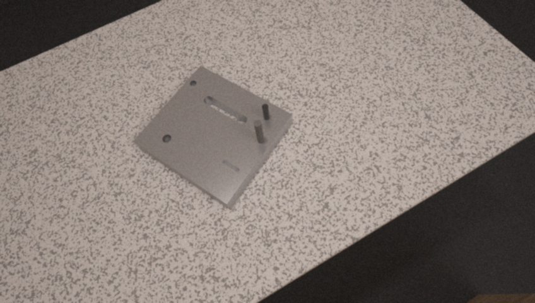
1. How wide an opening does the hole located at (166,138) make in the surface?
13 mm
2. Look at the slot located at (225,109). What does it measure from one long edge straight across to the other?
13 mm
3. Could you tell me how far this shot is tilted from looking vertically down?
25°
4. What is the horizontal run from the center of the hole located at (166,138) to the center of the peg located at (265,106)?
143 mm
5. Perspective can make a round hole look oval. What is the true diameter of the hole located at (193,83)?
10 mm
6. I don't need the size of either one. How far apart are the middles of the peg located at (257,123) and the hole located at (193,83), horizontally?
144 mm
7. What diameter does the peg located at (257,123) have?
10 mm
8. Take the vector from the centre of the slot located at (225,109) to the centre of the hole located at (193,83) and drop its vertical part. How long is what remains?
71 mm
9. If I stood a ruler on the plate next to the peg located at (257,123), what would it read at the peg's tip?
48 mm
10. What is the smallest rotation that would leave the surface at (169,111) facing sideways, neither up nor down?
90°
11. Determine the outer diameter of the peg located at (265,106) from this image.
9 mm
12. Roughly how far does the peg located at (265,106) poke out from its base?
28 mm
